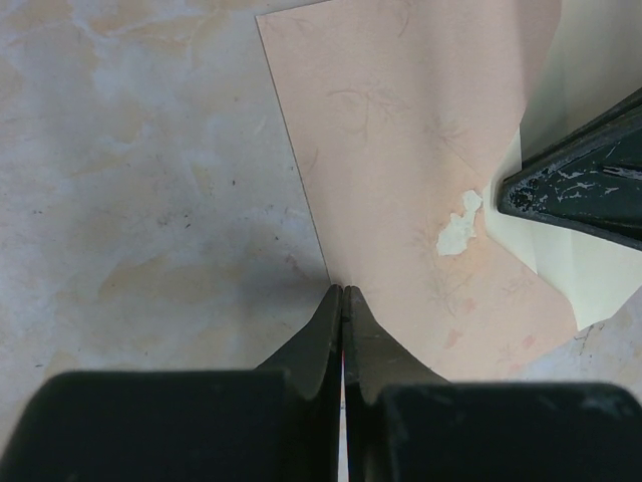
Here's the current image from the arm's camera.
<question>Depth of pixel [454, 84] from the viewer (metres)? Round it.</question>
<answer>Roughly 0.15 metres.</answer>
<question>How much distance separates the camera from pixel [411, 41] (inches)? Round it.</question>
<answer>Roughly 6 inches.</answer>
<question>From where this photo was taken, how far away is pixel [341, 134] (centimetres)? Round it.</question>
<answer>Close to 14 centimetres.</answer>
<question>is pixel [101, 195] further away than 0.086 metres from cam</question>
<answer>yes</answer>
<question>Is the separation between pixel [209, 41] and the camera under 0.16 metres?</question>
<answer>yes</answer>
